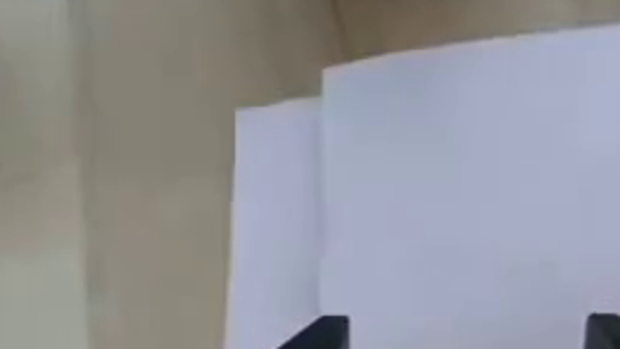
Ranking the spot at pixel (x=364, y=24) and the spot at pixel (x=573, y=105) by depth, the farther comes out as the spot at pixel (x=364, y=24).
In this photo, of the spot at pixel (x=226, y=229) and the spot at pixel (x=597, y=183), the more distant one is the spot at pixel (x=226, y=229).
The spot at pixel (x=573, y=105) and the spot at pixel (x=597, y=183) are two centimetres apart.
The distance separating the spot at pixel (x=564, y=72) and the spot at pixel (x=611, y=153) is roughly two centimetres.
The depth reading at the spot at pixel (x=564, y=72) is fifteen centimetres.
